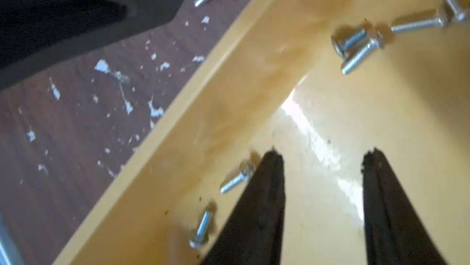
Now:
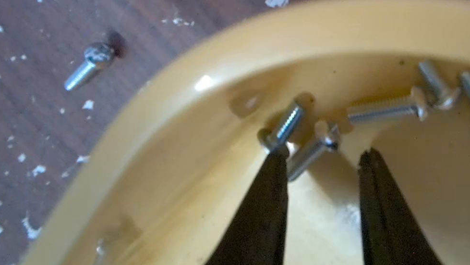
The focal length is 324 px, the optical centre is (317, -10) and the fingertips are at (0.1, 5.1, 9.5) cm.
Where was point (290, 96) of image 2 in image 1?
[351, 16]
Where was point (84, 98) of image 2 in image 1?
[203, 15]
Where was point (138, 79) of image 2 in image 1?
[242, 2]
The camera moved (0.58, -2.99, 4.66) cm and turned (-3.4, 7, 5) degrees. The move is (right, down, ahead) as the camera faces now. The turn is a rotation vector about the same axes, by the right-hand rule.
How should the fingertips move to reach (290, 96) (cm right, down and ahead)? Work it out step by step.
Same point in image 1: (351, 16)
Lens distortion: small
Without the rotation = (351, 16) rotated by (3.4, -7, -5) degrees = (313, -5)
Shift in y = -5 - 96 = -101 px
Pixels from centre = -5 - (-10) = 5 px
Depth = (focal length × move down - pixels from centre × move ahead) / shift = (324 × (-2.99) - 5 × 4.66) / (-101) = (-968.76 - 23.3) / (-101) = -992.06 / (-101) = 9.8 cm
Right of the camera ≈ -0.8 cm
Down from the camera ≈ 3.0 cm
Offset = (right, down, depth) - fingertips = (-0.8, 3.0, 9.8) - (0.1, 5.1, 9.5) = (-0.9, -2.1, 0.3) cm
Between the fingers? maybe
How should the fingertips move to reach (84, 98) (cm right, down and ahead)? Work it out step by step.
Same point in image 1: (203, 15)
Lens distortion: small
Without the rotation = (203, 15) rotated by (3.4, -7, -5) degrees = (159, 9)
Shift in y = 9 - 98 = -89 px
Pixels from centre = 9 - (-10) = 19 px
Depth = (focal length × move down - pixels from centre × move ahead) / shift = (324 × (-2.99) - 19 × 4.66) / (-89) = (-968.76 - 88.54) / (-89) = -1057.3 / (-89) = 11.9 cm
Right of the camera ≈ -8.6 cm
Down from the camera ≈ 3.7 cm
Offset = (right, down, depth) - fingertips = (-8.6, 3.7, 11.9) - (0.1, 5.1, 9.5) = (-8.7, -1.4, 2.4) cm
Between the fingers? no
